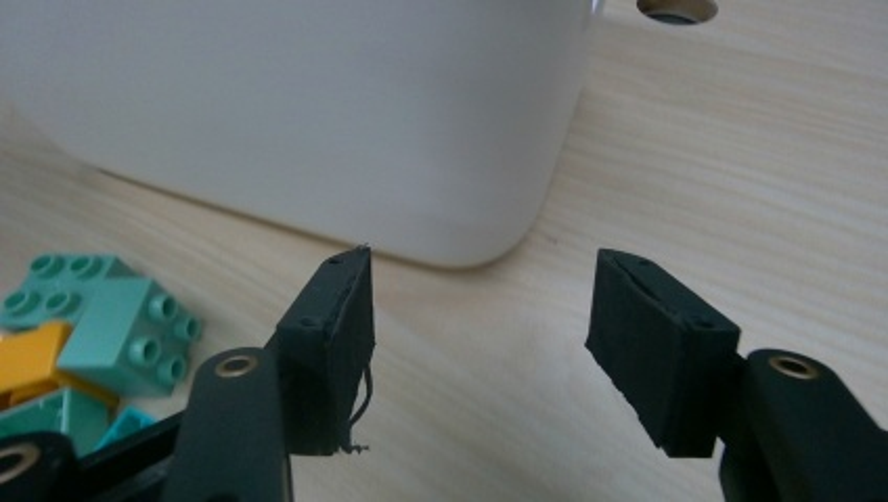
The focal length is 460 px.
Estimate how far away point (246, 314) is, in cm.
17.9
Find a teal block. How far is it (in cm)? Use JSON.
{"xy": [128, 346], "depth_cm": 14.2}
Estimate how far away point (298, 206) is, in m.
0.181
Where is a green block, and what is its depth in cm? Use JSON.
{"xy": [51, 298], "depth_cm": 16.3}
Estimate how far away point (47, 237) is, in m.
0.210
